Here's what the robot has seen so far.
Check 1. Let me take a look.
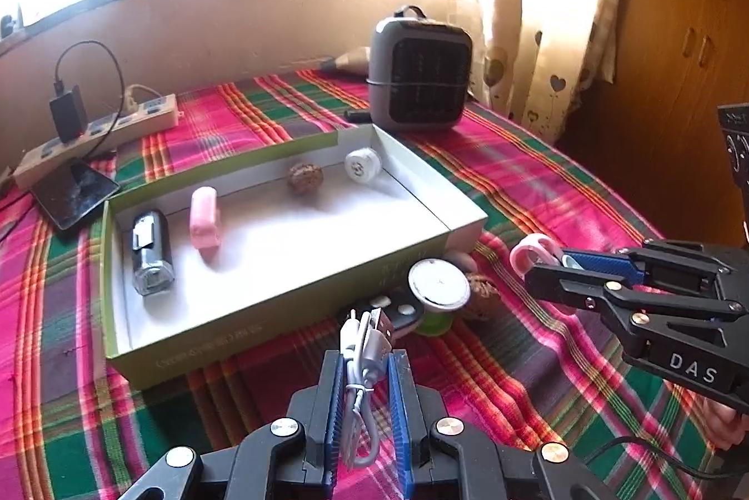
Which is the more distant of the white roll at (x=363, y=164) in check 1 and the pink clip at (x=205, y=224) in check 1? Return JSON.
{"result": "white roll"}
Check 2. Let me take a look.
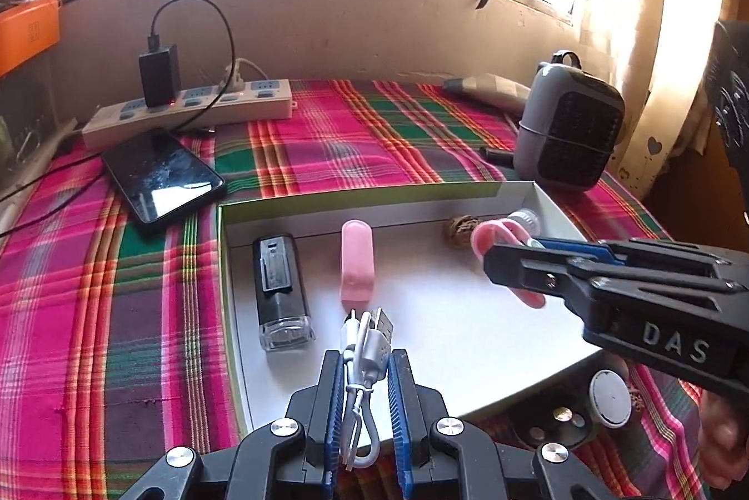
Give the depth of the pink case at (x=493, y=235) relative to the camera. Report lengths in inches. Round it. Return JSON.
{"result_in": 6}
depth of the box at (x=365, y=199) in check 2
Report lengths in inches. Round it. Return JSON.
{"result_in": 8}
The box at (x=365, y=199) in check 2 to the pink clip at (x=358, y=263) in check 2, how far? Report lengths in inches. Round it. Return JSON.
{"result_in": 2}
